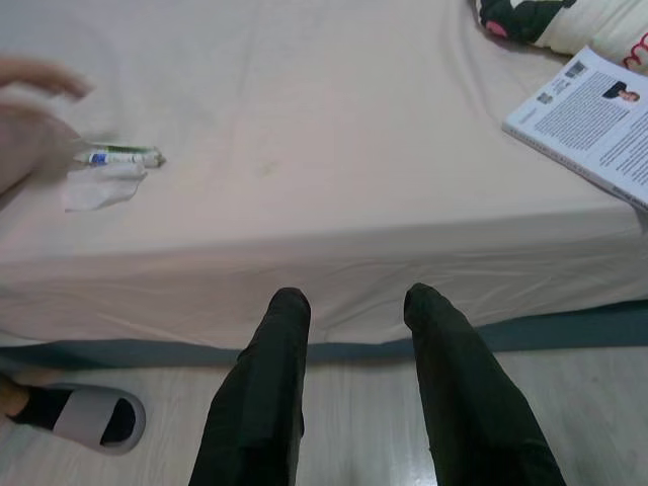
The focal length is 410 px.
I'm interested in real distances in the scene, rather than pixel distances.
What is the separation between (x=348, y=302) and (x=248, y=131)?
0.993 feet

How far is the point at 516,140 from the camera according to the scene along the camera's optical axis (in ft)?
1.731

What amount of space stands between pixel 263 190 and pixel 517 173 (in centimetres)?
32.6

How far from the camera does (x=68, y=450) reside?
840mm

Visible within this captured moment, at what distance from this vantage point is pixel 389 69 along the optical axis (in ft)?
2.141

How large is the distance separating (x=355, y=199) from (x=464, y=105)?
21.6 centimetres

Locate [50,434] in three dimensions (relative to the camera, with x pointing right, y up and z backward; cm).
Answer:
(-59.0, -41.5, -87.1)

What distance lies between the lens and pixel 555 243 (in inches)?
19.37

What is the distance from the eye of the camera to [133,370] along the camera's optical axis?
3.028 ft

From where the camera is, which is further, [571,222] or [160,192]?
[160,192]

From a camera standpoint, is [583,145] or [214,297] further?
[214,297]

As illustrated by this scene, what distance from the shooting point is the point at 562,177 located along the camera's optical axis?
0.483 meters

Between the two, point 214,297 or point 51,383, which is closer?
point 214,297

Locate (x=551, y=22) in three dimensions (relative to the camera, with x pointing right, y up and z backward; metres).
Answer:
(0.308, 0.299, -0.559)

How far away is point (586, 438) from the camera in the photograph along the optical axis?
0.695 m

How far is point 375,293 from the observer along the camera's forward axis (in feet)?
1.950

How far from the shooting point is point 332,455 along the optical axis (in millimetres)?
746

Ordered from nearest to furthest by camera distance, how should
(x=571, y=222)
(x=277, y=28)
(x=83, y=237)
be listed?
1. (x=571, y=222)
2. (x=83, y=237)
3. (x=277, y=28)

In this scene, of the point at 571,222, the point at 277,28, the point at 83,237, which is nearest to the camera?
the point at 571,222

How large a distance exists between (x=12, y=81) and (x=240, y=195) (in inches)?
12.96

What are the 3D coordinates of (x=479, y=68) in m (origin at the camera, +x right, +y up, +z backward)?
(0.230, 0.260, -0.615)

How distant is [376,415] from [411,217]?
1.482ft

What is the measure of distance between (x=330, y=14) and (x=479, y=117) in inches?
15.41
